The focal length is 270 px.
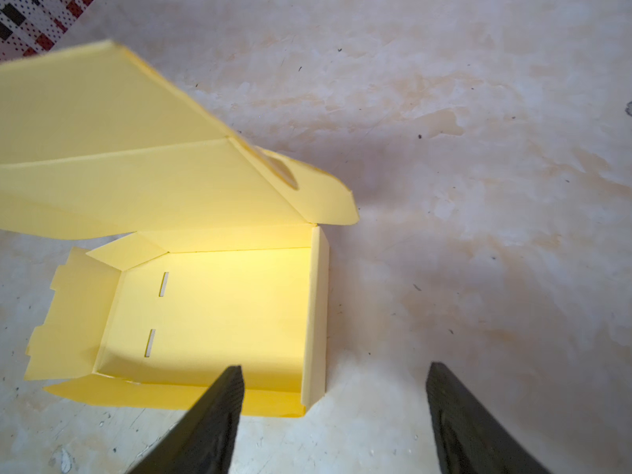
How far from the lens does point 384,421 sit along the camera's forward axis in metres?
0.169

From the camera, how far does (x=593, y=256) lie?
0.562 ft

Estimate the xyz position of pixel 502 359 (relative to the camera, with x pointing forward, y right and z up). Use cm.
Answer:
(16.5, 12.0, -7.3)

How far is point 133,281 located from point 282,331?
15.1 cm

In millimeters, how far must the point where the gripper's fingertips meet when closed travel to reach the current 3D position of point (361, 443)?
105

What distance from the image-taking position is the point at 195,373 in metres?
0.208

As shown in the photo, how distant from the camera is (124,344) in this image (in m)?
0.232

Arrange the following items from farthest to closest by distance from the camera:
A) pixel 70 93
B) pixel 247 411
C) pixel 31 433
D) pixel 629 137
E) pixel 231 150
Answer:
pixel 31 433
pixel 629 137
pixel 247 411
pixel 231 150
pixel 70 93

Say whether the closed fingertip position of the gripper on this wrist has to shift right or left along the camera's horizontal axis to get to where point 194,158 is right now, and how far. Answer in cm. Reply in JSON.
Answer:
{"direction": "left", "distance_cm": 5.0}

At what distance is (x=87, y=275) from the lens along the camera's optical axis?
0.236 meters

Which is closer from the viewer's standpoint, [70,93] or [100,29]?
[70,93]

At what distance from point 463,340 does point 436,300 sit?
0.028 metres

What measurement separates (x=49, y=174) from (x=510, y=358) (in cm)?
25.9

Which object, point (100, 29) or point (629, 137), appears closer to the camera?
point (629, 137)

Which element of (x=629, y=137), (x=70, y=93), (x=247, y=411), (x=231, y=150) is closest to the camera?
(x=70, y=93)

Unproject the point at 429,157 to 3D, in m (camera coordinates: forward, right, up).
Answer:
(0.224, 0.098, 0.064)

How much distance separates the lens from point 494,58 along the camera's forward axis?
24.3cm

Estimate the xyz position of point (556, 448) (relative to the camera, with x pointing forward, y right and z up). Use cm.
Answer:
(14.5, 13.7, -11.2)

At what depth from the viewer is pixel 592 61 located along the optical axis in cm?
21.9

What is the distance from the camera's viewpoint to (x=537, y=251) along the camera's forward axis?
0.180 meters

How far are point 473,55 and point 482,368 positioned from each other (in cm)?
26.3

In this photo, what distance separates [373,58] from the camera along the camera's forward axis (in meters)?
0.277

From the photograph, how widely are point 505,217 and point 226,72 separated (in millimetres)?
329

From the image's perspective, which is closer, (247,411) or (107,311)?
(247,411)

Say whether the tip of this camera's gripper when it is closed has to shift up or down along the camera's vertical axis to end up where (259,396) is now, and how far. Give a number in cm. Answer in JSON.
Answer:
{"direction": "down", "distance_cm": 5.0}

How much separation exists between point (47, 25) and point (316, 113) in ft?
1.823

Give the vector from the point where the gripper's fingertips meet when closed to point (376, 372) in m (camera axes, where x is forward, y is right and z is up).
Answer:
(0.084, 0.036, -0.036)
